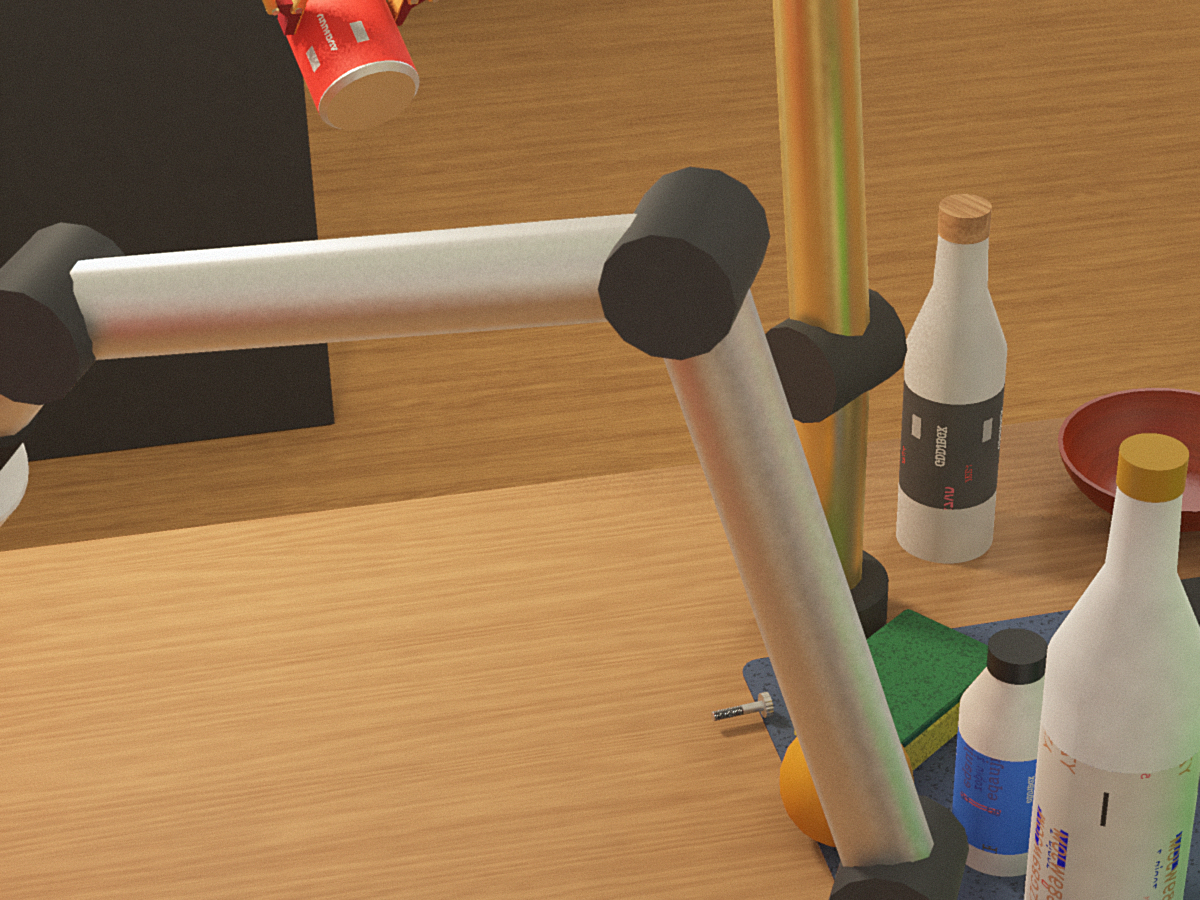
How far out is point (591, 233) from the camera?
1015 millimetres

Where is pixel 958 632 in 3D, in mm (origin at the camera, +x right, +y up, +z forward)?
(205, -104, 1464)

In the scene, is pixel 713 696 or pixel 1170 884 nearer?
pixel 1170 884

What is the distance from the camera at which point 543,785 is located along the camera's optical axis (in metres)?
1.406

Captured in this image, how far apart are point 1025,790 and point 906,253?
2.006 m

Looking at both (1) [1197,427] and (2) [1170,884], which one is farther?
(1) [1197,427]

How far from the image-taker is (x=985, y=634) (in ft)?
4.953

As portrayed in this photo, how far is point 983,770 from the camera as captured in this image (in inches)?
51.27

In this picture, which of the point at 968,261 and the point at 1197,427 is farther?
the point at 1197,427

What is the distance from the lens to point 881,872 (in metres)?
1.131

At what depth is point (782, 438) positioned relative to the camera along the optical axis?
3.424 ft

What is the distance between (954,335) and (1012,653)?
27.2 centimetres

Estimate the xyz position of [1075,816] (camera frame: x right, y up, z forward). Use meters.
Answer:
(0.222, -0.171, 1.197)

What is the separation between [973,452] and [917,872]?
0.446 meters

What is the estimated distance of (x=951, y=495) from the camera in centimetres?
154.6

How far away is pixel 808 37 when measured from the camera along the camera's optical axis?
131.1cm

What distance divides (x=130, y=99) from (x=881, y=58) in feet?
4.680
